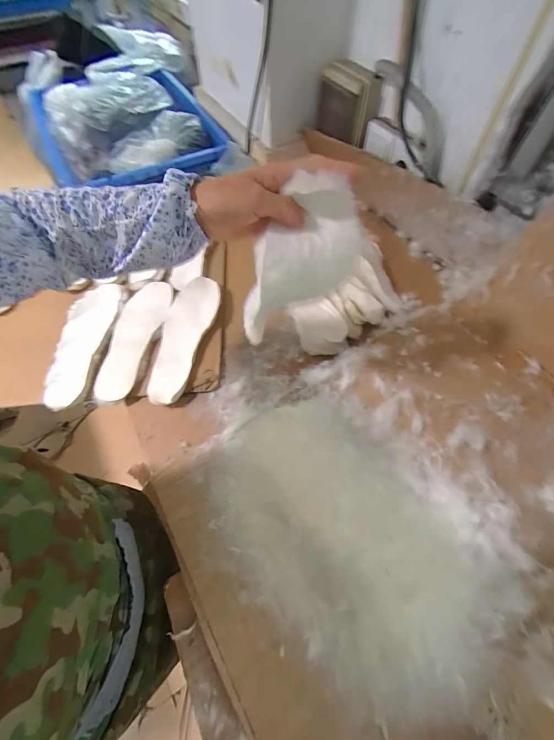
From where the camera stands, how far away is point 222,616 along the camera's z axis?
0.37 meters

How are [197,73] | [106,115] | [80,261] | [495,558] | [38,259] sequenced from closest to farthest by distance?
[38,259]
[80,261]
[495,558]
[106,115]
[197,73]

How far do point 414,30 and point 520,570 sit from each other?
0.93 metres

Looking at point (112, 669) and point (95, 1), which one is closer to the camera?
point (112, 669)

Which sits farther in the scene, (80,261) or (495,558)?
(495,558)

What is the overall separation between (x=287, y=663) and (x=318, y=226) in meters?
0.47

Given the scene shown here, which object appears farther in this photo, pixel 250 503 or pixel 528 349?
pixel 528 349

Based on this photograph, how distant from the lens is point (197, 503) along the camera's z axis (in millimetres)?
431

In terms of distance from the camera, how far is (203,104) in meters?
0.96

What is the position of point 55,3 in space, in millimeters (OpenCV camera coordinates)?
(-869, -1438, 1204)

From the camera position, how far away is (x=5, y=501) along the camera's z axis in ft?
0.65

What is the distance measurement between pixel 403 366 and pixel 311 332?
16.7cm

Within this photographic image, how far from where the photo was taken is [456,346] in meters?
0.52

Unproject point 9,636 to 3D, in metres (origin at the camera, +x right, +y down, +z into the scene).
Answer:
(-0.146, 0.145, 0.167)

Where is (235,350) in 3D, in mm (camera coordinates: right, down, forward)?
(-81, -38, 594)

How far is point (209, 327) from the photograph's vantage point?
60.0 centimetres

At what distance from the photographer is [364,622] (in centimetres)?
35.7

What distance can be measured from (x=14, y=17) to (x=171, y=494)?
2012 mm

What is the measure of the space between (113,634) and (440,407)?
1.585ft

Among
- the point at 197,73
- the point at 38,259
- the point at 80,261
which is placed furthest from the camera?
the point at 197,73

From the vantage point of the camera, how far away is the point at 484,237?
22.15 inches

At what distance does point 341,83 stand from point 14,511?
93.3 cm

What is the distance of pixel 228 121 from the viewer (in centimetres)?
88.1
